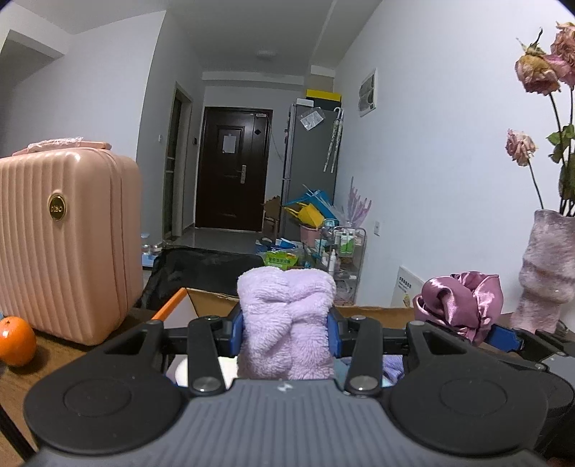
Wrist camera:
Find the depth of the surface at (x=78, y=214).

0.20 metres

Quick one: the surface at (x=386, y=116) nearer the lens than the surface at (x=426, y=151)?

no

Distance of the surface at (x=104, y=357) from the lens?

0.06 metres

